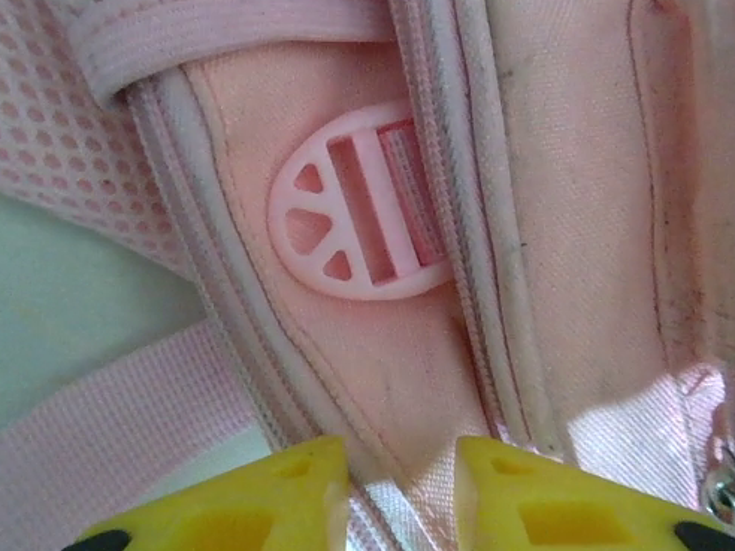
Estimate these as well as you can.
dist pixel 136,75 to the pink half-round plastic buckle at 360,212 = 4 cm.
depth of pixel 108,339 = 11 cm.
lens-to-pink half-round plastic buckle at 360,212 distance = 10 cm.
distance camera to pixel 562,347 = 11 cm.
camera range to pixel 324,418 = 9 cm.
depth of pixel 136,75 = 8 cm.
